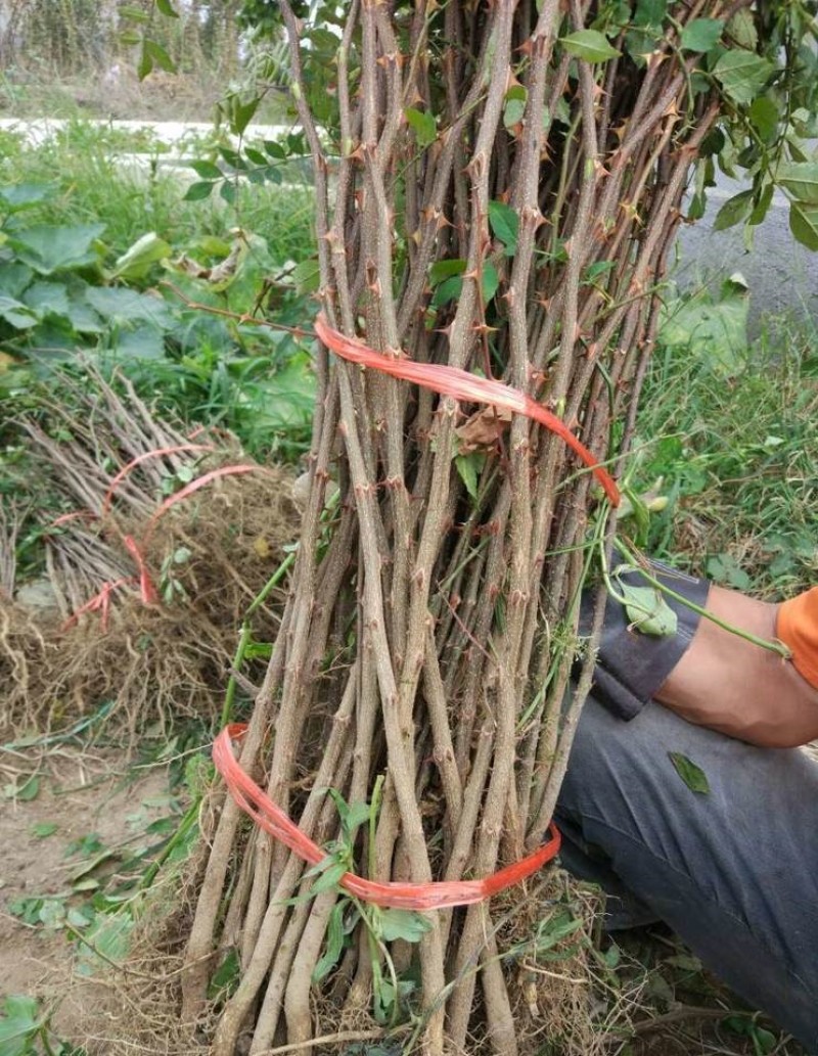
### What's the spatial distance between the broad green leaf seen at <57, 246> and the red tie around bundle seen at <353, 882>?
approximately 1301 millimeters

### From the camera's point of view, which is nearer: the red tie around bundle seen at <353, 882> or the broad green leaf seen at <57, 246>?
the red tie around bundle

